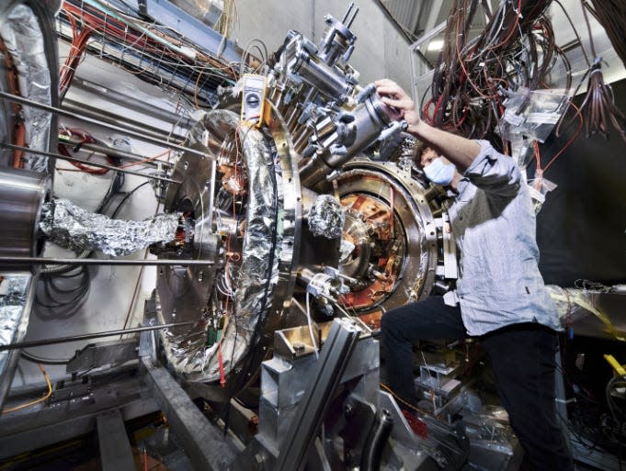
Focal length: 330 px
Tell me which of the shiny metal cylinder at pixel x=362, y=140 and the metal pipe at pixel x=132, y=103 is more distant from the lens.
Comparing the metal pipe at pixel x=132, y=103 and the shiny metal cylinder at pixel x=362, y=140, the more distant object is the metal pipe.
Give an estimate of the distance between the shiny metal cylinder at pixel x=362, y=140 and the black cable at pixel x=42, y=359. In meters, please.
The shiny metal cylinder at pixel x=362, y=140 and the black cable at pixel x=42, y=359 sit about 2.02 m from each other.
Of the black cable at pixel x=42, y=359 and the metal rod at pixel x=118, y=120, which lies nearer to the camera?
Of the black cable at pixel x=42, y=359 and the metal rod at pixel x=118, y=120, the camera is closer to the black cable.
